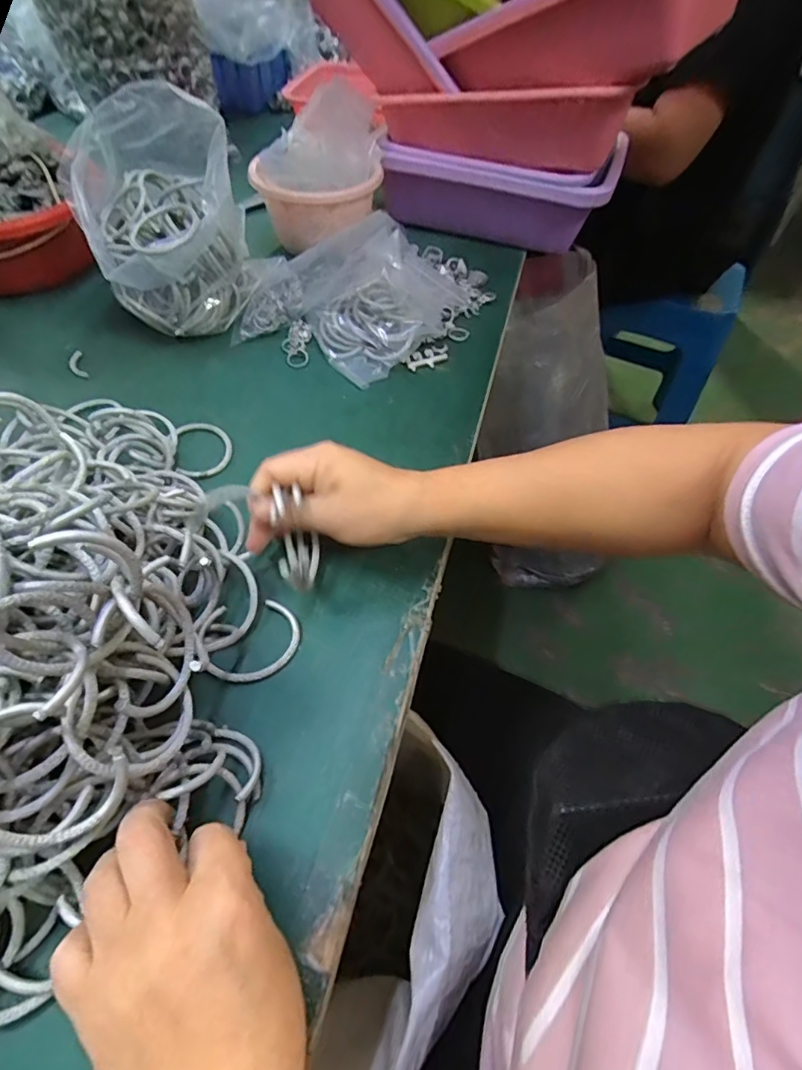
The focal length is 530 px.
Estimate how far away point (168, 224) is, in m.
0.425
